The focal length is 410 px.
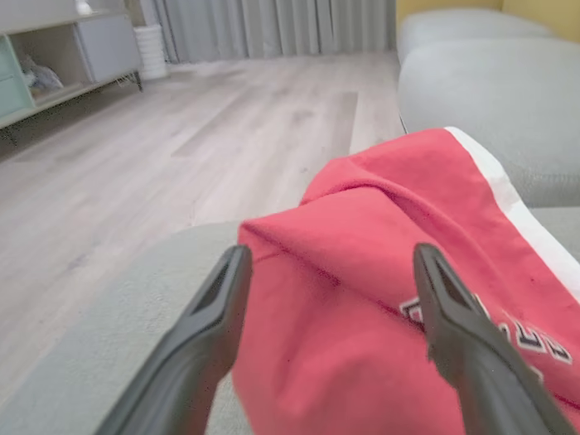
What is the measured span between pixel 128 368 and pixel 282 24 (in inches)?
137.64

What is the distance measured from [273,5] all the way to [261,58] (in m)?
0.42

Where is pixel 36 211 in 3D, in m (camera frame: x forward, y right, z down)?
(1.353, -0.802, -0.018)

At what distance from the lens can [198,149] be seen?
1.68 meters

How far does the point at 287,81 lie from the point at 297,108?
64.6 cm

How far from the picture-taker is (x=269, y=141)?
1681 mm

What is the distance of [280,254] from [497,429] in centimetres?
8.8

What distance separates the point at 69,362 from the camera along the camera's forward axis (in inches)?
11.81

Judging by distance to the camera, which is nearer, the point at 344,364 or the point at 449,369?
the point at 449,369

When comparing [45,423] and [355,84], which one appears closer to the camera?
[45,423]

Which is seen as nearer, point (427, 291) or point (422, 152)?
point (427, 291)

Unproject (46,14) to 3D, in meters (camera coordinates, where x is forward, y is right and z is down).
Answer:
(2.351, -1.342, -1.126)

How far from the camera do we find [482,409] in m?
0.07

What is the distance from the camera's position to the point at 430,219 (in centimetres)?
17.9

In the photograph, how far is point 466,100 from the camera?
78.4cm

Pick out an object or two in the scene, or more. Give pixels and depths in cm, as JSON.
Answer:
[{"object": "garment", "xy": [380, 340], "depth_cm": 12.8}]

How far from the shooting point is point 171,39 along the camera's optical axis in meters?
3.54

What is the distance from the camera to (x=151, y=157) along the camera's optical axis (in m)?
1.67
